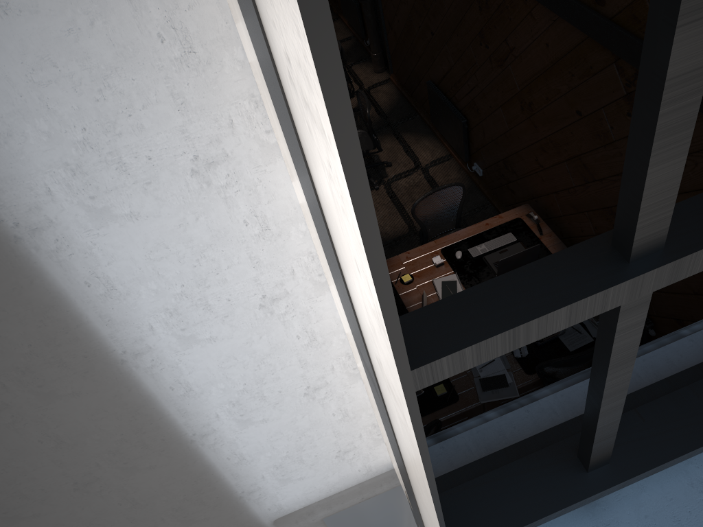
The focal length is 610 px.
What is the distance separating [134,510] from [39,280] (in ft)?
2.76

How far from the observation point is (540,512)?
58.4 inches

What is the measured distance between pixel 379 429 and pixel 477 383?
3143 mm

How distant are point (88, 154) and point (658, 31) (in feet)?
2.55

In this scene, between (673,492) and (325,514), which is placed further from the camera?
(325,514)

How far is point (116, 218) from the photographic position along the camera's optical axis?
3.26 feet

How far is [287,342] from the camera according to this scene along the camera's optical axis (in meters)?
1.34

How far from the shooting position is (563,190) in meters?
5.34

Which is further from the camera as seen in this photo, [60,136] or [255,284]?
[255,284]

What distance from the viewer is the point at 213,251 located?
111 cm

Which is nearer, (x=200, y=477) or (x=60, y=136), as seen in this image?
(x=60, y=136)

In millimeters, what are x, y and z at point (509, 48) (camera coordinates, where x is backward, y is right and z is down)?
(-5295, 1370, -1872)

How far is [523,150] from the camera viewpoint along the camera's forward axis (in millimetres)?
5806

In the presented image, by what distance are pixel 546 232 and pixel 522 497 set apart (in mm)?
4406

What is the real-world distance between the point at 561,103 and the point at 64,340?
4.50 m

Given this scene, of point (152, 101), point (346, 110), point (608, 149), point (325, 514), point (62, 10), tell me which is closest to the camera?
point (346, 110)

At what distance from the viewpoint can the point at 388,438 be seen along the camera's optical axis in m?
1.24

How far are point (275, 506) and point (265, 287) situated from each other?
934mm

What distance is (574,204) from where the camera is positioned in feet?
17.1

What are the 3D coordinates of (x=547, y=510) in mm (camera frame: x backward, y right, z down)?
(-1484, 478, 602)

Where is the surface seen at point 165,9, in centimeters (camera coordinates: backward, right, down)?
(-81, -25, -34)

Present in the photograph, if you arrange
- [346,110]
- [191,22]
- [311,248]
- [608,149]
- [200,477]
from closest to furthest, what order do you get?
[346,110] < [191,22] < [311,248] < [200,477] < [608,149]

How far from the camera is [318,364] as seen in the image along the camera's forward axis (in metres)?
1.44
